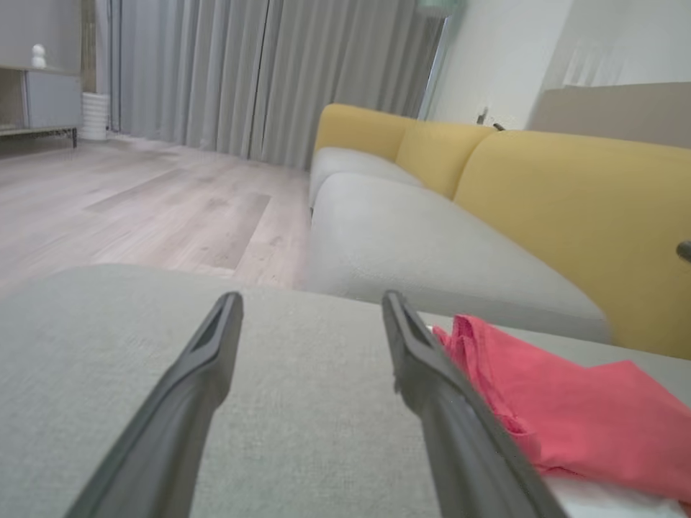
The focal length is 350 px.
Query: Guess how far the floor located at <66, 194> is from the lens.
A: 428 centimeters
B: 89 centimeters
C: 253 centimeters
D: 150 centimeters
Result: D
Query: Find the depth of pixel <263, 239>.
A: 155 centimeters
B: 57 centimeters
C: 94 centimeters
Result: A
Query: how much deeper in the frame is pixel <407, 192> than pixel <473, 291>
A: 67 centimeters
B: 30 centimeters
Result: A
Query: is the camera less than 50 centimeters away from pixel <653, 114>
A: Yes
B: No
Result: B
